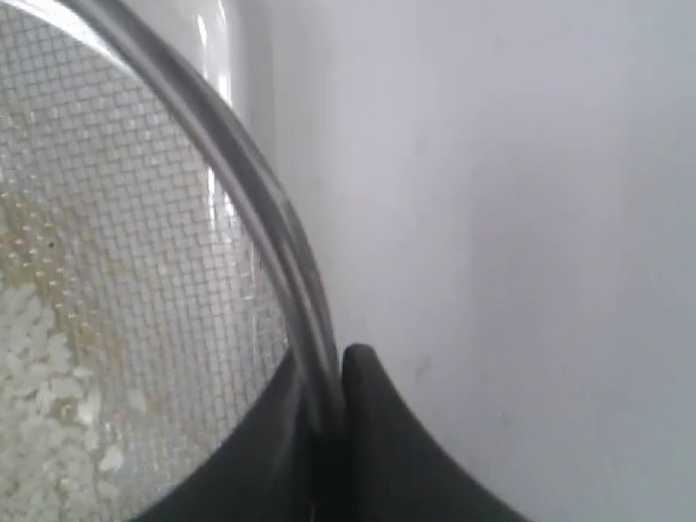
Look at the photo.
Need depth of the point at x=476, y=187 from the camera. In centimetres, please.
~21.5cm

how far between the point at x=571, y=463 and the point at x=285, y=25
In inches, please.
~7.5in

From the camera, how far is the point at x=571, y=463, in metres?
~0.216m

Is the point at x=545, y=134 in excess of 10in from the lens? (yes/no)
no

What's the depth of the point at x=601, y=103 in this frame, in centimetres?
~21.5cm

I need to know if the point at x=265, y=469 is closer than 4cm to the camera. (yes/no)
no

